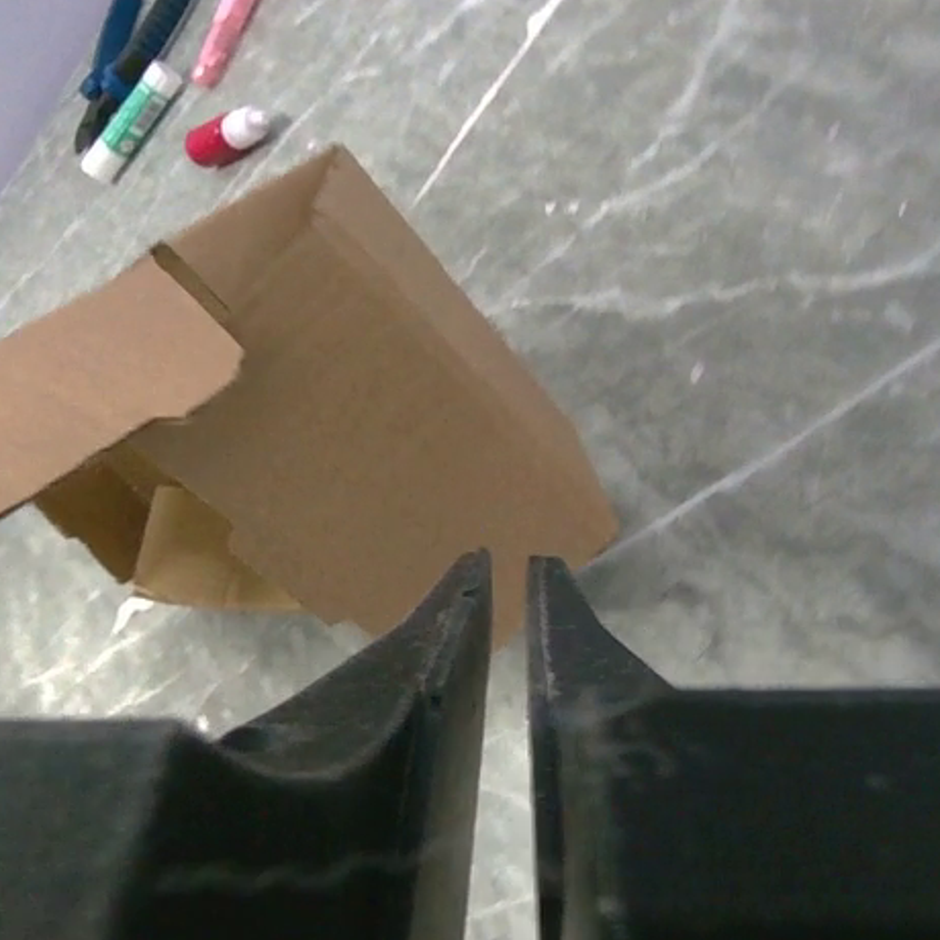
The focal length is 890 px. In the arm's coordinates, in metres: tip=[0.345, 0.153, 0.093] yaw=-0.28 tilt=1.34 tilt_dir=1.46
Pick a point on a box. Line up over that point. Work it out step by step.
Box: at (336, 417)
Spot straight below the gripper: (737, 657)
Offset right in the picture ≈ -0.030 m
Offset up in the picture ≈ 0.033 m
Picture right, in the arm's axes = (cos(yaw), sin(yaw)) = (cos(-0.28), sin(-0.28)) = (0.961, -0.276)
Picture up, in the arm's axes = (-sin(yaw), cos(yaw)) = (0.276, 0.961)
Move = offset right × picture right + offset up × picture up = -0.030 × (0.961, -0.276) + 0.033 × (0.276, 0.961) = (-0.020, 0.040) m
New position = tip + move = (0.345, 0.153) + (-0.020, 0.040) = (0.325, 0.193) m
Distance to move = √((-0.020)² + 0.040²) = 0.045 m
Lined up before the move (within 0.02 m)? 0.045 ≥ 0.02, so no
